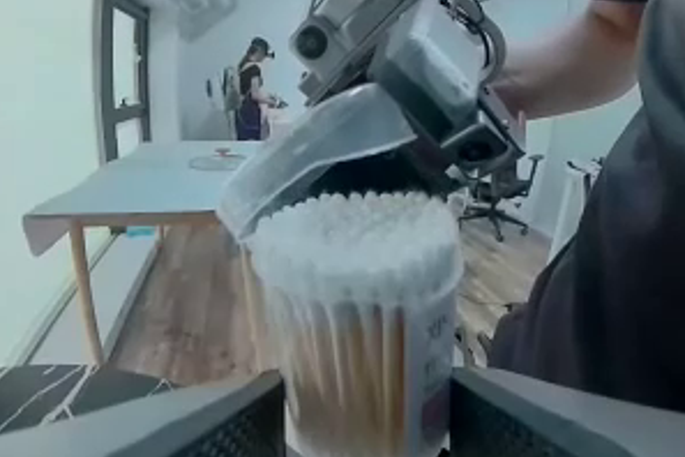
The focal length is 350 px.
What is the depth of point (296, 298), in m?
0.076
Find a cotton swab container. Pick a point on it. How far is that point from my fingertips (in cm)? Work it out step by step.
Where the fingertips would meet: at (388, 368), depth ≈ 11.0 cm
Cotton swab container: at (358, 275), depth ≈ 7.1 cm
Ahead = object depth - fingertip depth = 7.1 - 11.0 = -3.9 cm
Right of the fingertips ≈ -0.9 cm
Down from the fingertips ≈ -3.9 cm
Straight-line distance = sqrt(ahead^2 + right^2 + down^2) = sqrt((-3.9)^2 + (-0.9)^2 + (-3.9)^2) = 5.6 cm
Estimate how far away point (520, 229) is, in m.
3.103
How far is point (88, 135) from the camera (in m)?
1.792
